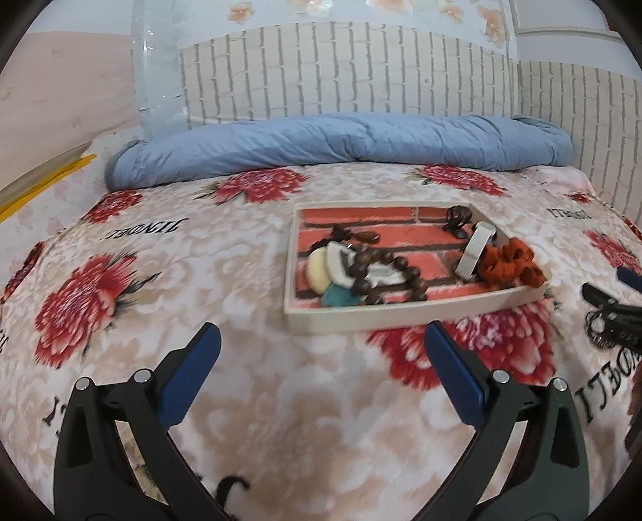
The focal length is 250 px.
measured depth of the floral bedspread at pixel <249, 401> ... 7 inches
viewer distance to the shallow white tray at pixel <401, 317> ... 9 inches
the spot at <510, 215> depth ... 16 inches
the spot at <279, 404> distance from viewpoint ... 7 inches
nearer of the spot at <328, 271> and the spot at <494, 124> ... The spot at <328, 271>
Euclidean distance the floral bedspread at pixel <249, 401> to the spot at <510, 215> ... 22 inches
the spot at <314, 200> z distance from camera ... 19 inches
